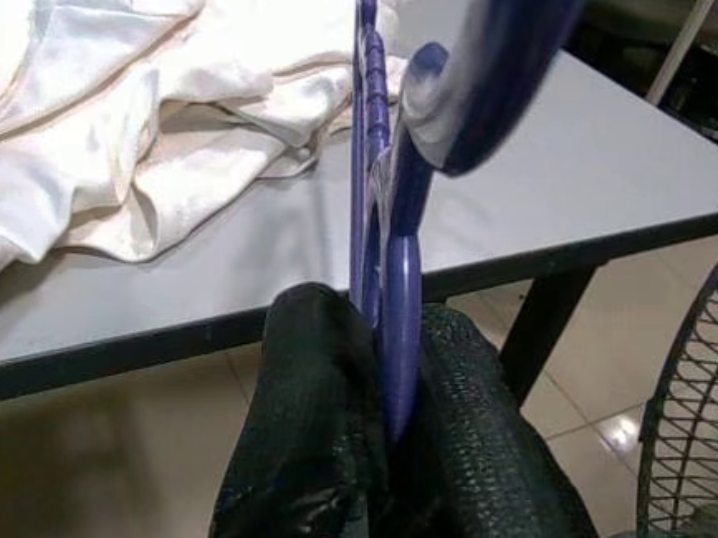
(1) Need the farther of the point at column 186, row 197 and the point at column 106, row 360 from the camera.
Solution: point at column 186, row 197
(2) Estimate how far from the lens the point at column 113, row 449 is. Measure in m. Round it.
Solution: 0.93
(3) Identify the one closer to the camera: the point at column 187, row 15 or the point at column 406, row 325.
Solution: point at column 406, row 325
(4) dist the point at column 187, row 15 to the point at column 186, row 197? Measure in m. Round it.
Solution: 0.10
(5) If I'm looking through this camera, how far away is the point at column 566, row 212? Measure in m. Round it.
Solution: 0.31
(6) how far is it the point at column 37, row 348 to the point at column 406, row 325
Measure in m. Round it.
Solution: 0.15
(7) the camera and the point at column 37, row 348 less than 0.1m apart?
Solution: No.
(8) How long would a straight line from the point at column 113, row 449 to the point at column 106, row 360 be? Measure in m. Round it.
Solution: 0.82
